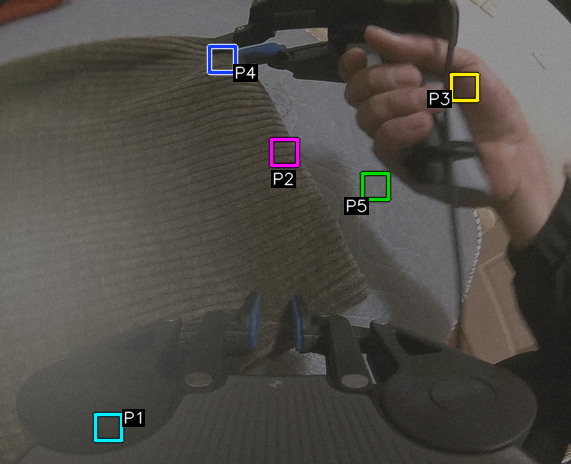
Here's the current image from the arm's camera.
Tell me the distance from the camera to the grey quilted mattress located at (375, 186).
357 mm.
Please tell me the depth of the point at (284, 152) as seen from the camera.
176 mm.
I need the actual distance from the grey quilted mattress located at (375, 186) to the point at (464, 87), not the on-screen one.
238 mm.
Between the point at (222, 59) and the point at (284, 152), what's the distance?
103 mm.
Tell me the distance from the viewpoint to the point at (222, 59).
180 mm.
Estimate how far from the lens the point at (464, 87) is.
121 mm.
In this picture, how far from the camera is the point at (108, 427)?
36 mm.
